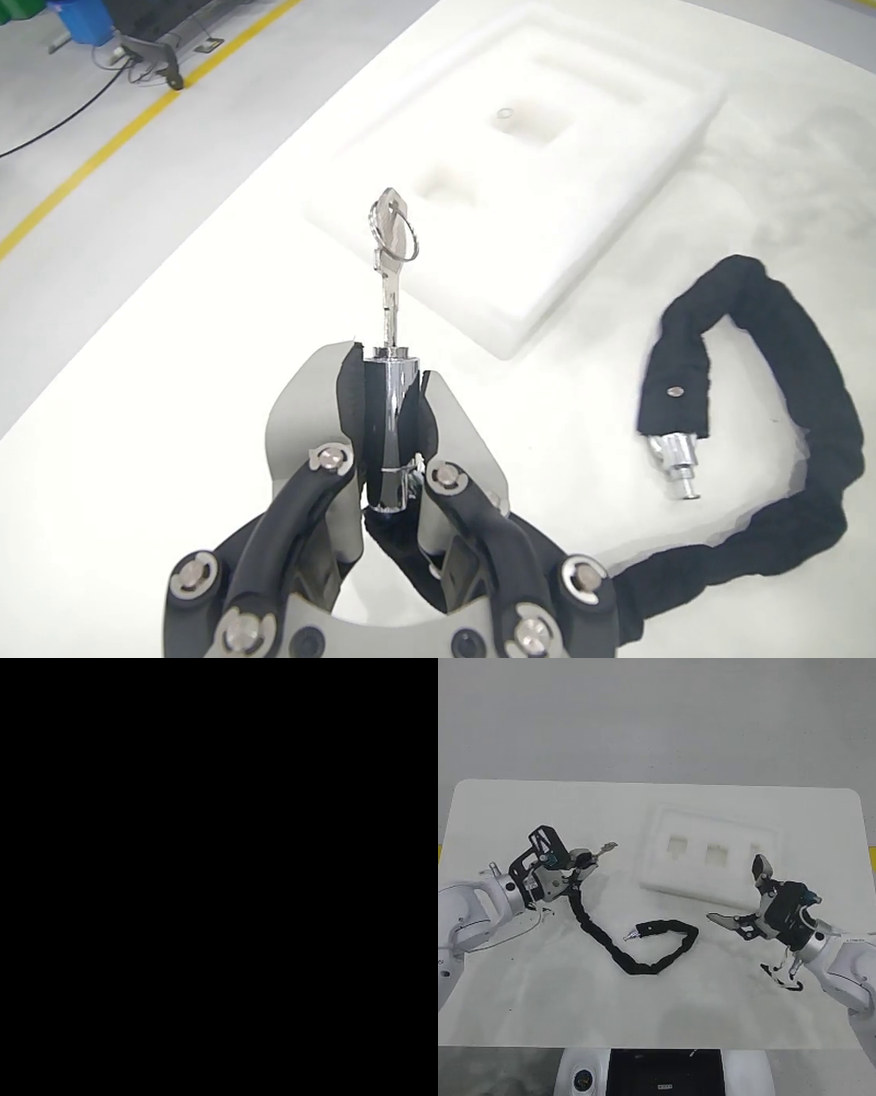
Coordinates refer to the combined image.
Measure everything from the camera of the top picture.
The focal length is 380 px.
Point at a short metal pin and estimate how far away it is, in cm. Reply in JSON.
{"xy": [678, 467], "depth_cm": 19.6}
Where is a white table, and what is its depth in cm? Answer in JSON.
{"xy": [105, 429], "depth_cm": 24.3}
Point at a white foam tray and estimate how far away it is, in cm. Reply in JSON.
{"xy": [540, 136], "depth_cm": 27.8}
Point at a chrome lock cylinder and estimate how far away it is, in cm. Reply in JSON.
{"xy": [390, 400], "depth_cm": 11.1}
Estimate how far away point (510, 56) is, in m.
0.314
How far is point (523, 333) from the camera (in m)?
0.219
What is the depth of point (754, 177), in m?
0.287
